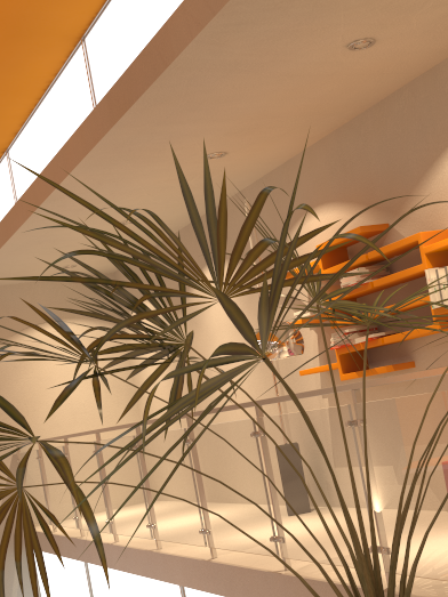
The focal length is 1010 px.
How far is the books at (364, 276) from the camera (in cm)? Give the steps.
Edge pixels: (340, 281), (386, 268)
Actual size ≈ 30.7 cm
Apparent size = √((386 - 340)² + (281 - 268)²) = 48 px
Distance from the camera = focal length · actual size / apparent size = 1010 · 30.7 / 48 = 646.0 cm
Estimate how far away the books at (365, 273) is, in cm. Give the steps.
Edge pixels: (345, 274), (387, 271)
Actual size ≈ 27.7 cm
Apparent size = √((387 - 345)² + (274 - 271)²) = 42 px
Distance from the camera = focal length · actual size / apparent size = 1010 · 27.7 / 42 = 666.1 cm
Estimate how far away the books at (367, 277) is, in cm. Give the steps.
Edge pixels: (341, 285), (386, 272)
Actual size ≈ 30.0 cm
Apparent size = √((386 - 341)² + (285 - 272)²) = 47 px
Distance from the camera = focal length · actual size / apparent size = 1010 · 30.0 / 47 = 644.7 cm
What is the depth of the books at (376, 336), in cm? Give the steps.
Edge pixels: (356, 342), (402, 332)
Actual size ≈ 29.9 cm
Apparent size = √((402 - 356)² + (342 - 332)²) = 47 px
Distance from the camera = focal length · actual size / apparent size = 1010 · 29.9 / 47 = 642.5 cm
